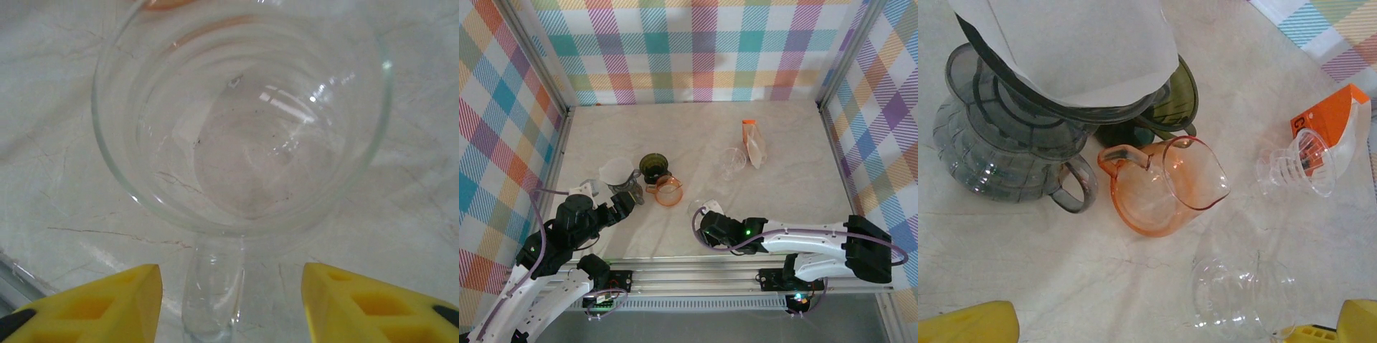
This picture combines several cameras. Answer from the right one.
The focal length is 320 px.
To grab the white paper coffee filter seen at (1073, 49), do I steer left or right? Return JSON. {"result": "left"}
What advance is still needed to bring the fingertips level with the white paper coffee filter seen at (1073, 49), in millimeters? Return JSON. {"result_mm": 143}
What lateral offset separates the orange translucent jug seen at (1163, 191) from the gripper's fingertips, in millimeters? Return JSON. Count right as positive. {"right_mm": -10}
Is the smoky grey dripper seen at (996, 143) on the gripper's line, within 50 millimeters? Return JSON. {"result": false}
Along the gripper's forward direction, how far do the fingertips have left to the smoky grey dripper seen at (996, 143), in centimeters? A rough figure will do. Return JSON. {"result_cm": 12}
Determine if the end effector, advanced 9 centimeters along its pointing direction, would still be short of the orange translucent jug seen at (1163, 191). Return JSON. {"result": true}
